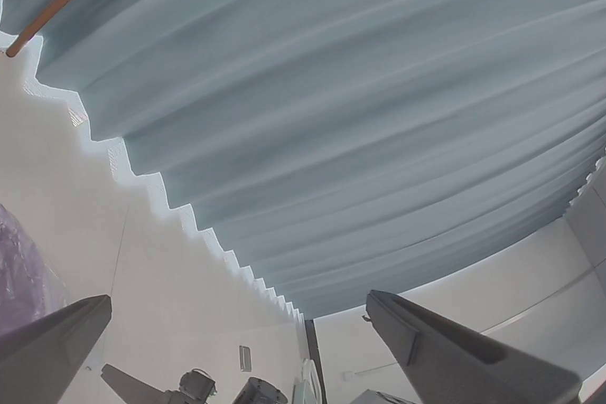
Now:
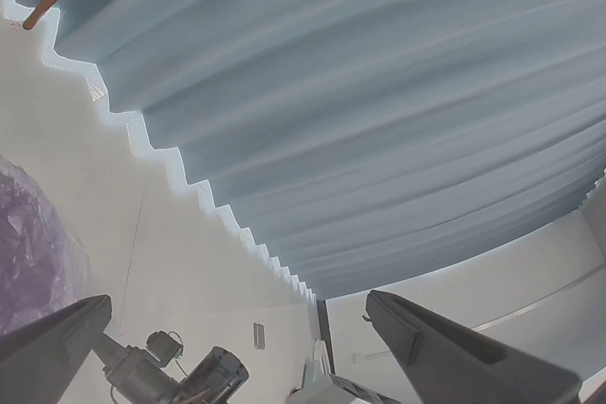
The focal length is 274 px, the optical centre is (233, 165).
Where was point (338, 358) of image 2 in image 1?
[328, 376]
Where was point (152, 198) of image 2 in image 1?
[134, 224]
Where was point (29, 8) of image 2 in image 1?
[13, 36]
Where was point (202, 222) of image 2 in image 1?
[185, 246]
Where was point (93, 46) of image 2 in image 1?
[74, 75]
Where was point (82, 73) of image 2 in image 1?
[64, 101]
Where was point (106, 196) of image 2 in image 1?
[88, 224]
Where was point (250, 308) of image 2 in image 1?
[236, 330]
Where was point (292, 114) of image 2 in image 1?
[272, 140]
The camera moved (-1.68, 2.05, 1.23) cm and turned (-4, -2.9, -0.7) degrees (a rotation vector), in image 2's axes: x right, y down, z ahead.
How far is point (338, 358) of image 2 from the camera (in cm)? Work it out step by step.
Match in image 1: (328, 376)
Lens distortion: too large to triangulate
Depth by eye ≈ 207.6 cm
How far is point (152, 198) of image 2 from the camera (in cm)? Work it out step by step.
Match in image 1: (134, 224)
Lens distortion: small
Without the rotation = (134, 224) rotated by (4, 2.9, 0.7) degrees = (150, 202)
Disparity in y = 202 - 198 = 4 px, too small to triangulate
Depth by eye ≈ 81.4 cm
